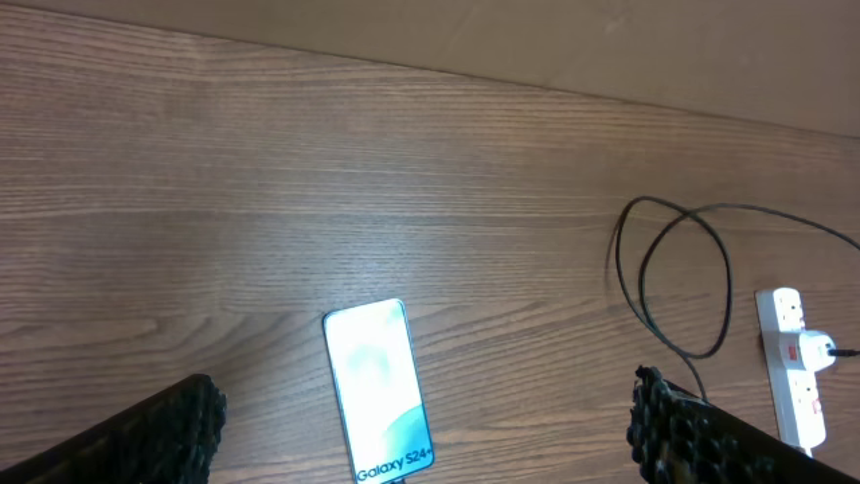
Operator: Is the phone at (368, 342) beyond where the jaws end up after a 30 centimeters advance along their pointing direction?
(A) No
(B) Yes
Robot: A
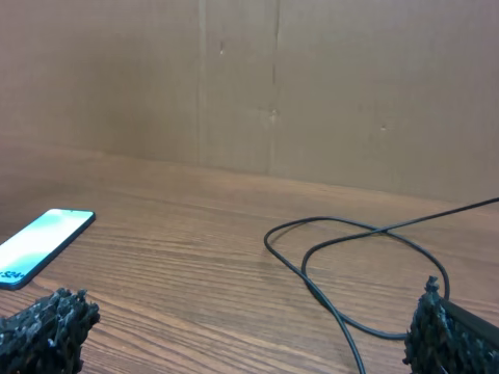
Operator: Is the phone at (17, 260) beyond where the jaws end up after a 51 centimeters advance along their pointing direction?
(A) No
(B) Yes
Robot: A
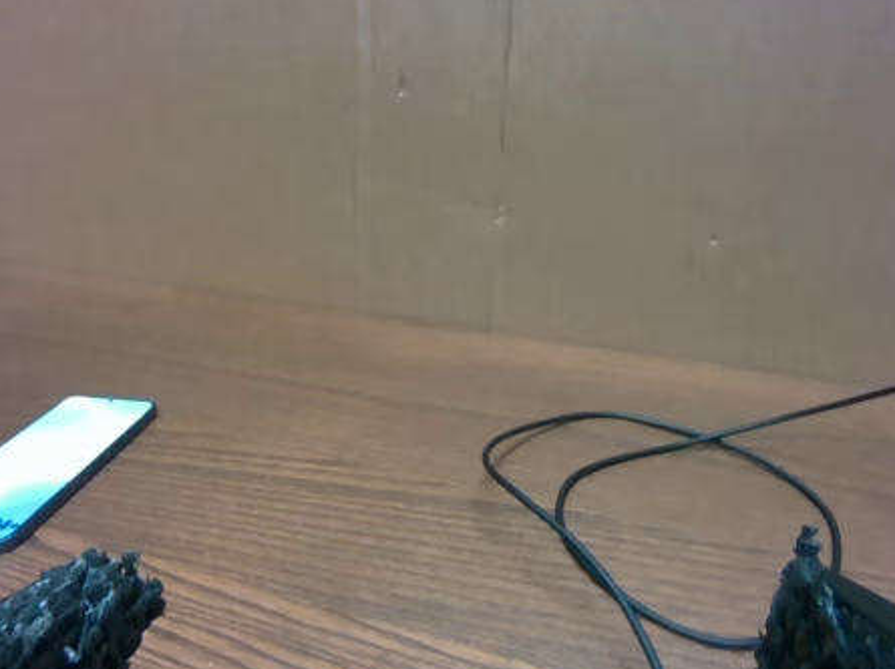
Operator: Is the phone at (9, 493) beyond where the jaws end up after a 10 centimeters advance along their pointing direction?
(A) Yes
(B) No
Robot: A
